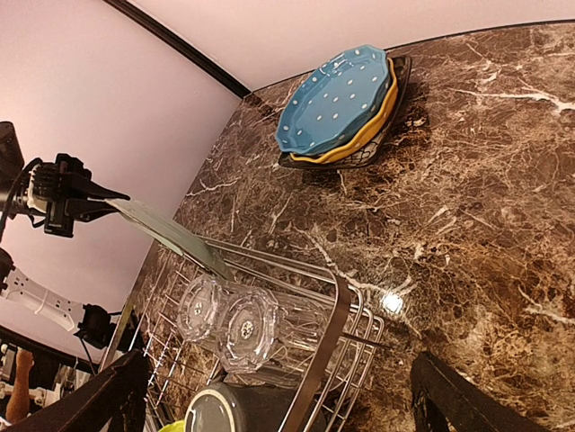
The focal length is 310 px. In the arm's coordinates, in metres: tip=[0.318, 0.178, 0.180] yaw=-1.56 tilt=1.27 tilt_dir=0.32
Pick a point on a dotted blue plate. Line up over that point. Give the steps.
Dotted blue plate: pixel (342, 94)
Spot straight below the gripper: (438, 389)
Gap right in the image ≈ 0.000 m
Gap up in the image ≈ 0.359 m
Image right, in the arm's axes = (cos(yaw), sin(yaw)) = (cos(-1.56), sin(-1.56)) = (0.011, -1.000)
Image up, in the arm's axes = (-sin(yaw), cos(yaw)) = (1.000, 0.011)
Move = gap right × image right + gap up × image up = 0.000 × (0.011, -1.000) + 0.359 × (1.000, 0.011) = (0.359, 0.004) m
Goal = tip + move = (0.318, 0.178) + (0.359, 0.004) = (0.677, 0.182) m
Distance to move = √(0.359² + 0.004²) = 0.359 m
Already lined up (within 0.02 m)? 0.359 ≥ 0.02, so no
